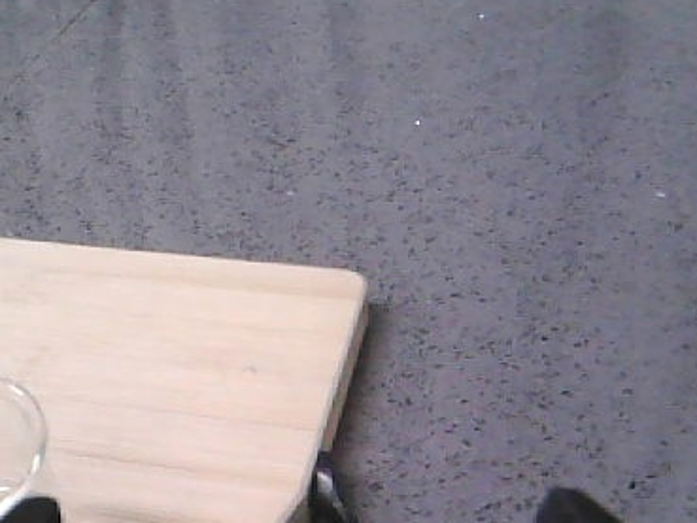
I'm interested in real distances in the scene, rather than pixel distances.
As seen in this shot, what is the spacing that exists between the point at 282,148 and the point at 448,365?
6.48 inches

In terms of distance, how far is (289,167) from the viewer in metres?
0.420

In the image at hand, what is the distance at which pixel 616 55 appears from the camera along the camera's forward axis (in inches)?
19.61

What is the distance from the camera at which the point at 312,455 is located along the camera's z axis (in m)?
0.257

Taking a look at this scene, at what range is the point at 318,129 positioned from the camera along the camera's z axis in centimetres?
44.7

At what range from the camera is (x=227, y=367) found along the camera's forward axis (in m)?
0.288

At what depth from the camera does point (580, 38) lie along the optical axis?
0.515 metres

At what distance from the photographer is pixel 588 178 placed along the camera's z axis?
1.320 feet

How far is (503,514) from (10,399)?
0.140m

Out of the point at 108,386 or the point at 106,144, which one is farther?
the point at 106,144

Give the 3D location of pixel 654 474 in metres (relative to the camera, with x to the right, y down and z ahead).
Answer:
(0.089, 0.062, 0.272)

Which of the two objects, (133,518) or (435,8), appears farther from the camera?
(435,8)

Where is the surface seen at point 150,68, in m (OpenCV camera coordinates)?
(-0.109, -0.105, 0.509)

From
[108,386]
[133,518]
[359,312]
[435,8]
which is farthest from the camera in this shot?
[435,8]

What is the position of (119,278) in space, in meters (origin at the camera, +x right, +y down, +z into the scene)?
(-0.082, 0.006, 0.328)

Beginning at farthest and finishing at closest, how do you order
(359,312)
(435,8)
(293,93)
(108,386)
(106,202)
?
(435,8), (293,93), (106,202), (359,312), (108,386)

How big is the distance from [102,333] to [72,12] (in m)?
0.339

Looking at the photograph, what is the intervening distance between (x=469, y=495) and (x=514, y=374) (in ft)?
0.178

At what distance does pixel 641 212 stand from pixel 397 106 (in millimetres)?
137

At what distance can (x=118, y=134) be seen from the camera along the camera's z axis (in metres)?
0.449

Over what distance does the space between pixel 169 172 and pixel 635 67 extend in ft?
0.799

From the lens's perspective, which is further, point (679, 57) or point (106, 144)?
point (679, 57)

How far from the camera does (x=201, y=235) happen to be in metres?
0.378
